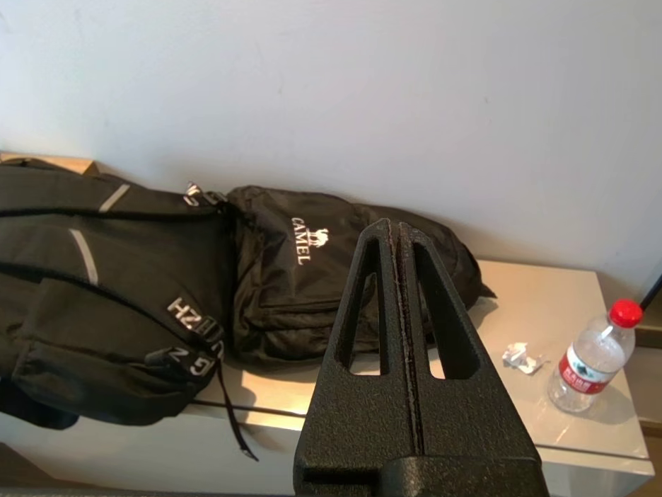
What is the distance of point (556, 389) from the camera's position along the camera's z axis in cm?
61.0

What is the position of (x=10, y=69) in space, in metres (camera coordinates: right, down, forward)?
(-0.476, -0.268, 0.709)

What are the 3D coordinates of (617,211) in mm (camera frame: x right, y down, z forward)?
(456, -59, 704)

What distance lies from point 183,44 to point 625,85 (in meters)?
0.587

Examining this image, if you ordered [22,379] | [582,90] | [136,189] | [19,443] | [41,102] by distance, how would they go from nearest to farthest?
[22,379] → [582,90] → [136,189] → [41,102] → [19,443]

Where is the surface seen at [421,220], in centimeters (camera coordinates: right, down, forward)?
(14.7, -4.5, 73.6)

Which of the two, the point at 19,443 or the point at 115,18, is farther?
the point at 19,443

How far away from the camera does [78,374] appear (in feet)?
1.613

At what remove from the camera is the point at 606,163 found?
25.62 inches

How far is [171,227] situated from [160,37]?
257mm

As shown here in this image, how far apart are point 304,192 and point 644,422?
3.468 feet

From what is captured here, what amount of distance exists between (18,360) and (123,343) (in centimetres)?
10.2

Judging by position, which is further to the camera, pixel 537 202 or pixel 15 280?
pixel 537 202

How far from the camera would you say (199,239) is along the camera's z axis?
65.8cm

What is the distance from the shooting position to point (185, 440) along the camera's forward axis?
28.42 inches

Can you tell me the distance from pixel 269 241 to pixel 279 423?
263 mm

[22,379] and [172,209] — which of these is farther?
[172,209]

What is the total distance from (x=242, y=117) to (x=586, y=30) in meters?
0.475

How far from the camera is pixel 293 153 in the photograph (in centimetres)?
73.1

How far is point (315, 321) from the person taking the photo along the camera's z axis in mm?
636

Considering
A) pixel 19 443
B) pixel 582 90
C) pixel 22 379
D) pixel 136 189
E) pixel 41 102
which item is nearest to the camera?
pixel 22 379

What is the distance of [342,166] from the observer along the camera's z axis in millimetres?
731

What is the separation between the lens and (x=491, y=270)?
0.795 meters
